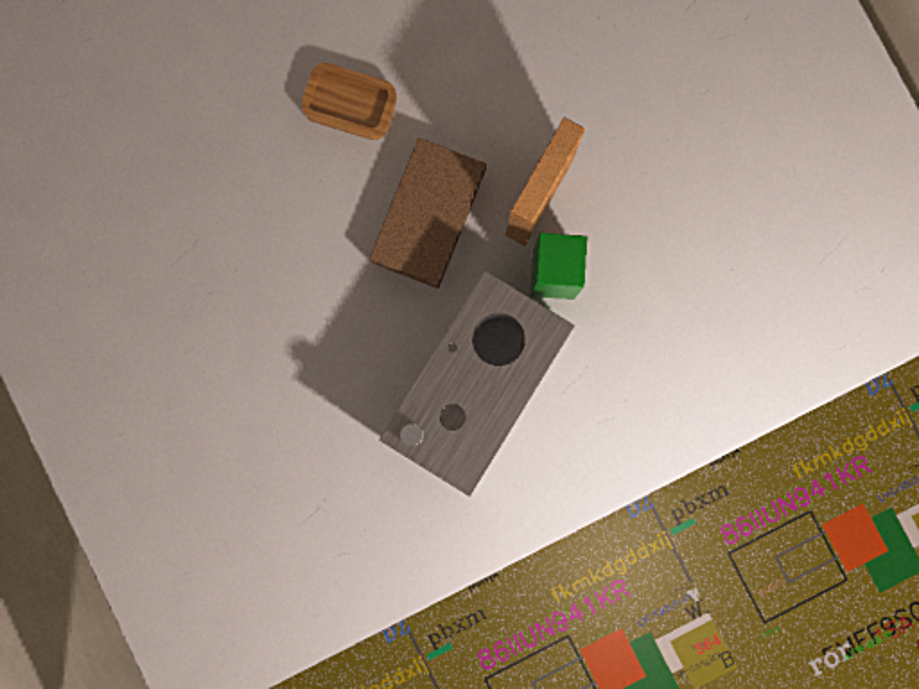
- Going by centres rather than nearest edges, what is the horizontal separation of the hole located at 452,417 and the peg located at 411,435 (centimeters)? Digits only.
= 3.7
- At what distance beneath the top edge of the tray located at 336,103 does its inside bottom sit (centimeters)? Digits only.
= 0.8
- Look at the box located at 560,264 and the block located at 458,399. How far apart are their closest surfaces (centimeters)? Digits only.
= 1.1
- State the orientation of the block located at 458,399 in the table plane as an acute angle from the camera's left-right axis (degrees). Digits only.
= 58
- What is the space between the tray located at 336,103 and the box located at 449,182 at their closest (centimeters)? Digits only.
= 3.2
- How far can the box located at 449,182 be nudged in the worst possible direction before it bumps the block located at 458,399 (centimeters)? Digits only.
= 3.1
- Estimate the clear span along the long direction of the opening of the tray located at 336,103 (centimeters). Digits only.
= 6.7
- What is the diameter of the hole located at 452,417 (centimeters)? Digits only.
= 2.2
